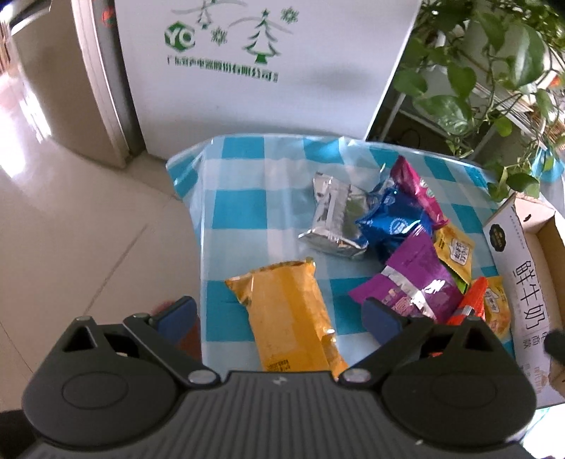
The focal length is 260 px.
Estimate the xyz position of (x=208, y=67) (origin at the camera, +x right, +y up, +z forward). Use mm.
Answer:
(-118, 282, 360)

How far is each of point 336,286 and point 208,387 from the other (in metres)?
0.195

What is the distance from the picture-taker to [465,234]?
0.283 metres

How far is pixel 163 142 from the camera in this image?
573mm

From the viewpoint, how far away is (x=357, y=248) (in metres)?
0.237

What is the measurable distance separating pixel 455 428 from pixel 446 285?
195mm

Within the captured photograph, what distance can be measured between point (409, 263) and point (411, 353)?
154 millimetres

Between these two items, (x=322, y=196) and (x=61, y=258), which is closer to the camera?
(x=322, y=196)

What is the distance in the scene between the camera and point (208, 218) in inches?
10.47

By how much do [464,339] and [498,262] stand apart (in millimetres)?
316

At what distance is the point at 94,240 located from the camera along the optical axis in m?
0.530

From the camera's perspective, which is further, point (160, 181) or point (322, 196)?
point (160, 181)

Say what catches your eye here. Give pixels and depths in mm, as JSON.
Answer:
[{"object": "long orange foil snack packet", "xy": [288, 313], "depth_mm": 180}]

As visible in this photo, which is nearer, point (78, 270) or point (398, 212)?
point (398, 212)

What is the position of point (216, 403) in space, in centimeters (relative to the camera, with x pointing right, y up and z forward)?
(-1.4, -3.7, 4.9)

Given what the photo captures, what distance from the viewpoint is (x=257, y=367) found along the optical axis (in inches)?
7.67

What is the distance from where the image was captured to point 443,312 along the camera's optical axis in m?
0.192

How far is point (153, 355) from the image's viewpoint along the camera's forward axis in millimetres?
67
